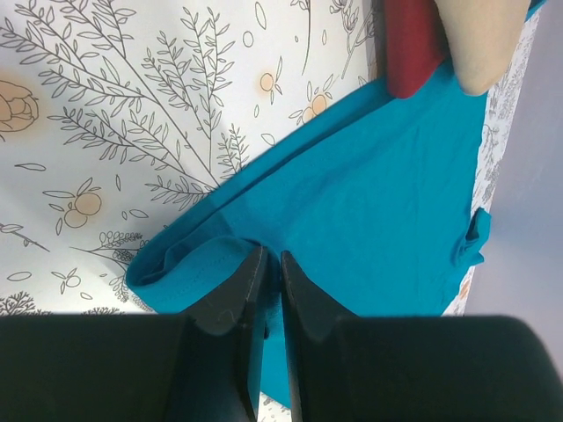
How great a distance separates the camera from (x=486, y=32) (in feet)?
0.575

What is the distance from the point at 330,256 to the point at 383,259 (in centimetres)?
10.0

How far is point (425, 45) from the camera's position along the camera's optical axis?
19.2cm

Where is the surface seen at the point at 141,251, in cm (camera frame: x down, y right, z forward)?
(1.7, -6.2, 15.9)

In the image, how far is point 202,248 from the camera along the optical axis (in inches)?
6.43

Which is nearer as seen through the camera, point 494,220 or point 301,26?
point 301,26

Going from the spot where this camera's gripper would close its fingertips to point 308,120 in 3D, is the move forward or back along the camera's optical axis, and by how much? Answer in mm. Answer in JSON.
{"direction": "forward", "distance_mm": 48}

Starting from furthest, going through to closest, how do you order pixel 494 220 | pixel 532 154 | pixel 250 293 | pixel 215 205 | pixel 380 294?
pixel 494 220
pixel 532 154
pixel 380 294
pixel 215 205
pixel 250 293

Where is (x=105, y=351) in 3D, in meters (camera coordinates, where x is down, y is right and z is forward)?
(0.012, -0.015, 0.031)

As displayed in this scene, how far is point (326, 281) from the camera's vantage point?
29.7 centimetres

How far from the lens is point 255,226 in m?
0.203

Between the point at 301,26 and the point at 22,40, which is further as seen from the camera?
the point at 301,26

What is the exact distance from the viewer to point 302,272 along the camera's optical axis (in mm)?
111

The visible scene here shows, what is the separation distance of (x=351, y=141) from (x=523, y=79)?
0.349 m

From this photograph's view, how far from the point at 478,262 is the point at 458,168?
1.065 ft

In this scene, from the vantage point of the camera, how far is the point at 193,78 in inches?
5.62

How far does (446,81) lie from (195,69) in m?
0.176

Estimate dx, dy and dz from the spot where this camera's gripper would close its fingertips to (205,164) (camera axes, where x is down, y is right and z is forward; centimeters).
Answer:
(-4.2, -3.2, 1.6)

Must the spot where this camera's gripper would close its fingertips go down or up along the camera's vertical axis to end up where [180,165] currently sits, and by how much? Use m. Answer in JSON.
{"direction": "up", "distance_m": 0.040}

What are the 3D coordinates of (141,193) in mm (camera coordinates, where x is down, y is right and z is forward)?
(-9, -58, 150)

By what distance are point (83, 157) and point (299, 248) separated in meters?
0.154

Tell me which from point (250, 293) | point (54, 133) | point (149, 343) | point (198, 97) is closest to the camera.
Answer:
point (149, 343)

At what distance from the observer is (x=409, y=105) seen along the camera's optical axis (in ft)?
0.734

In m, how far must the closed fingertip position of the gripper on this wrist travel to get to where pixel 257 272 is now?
0.036

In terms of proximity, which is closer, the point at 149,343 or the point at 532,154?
the point at 149,343

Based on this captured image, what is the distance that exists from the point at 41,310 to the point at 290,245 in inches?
5.71

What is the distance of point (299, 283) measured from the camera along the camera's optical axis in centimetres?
10.1
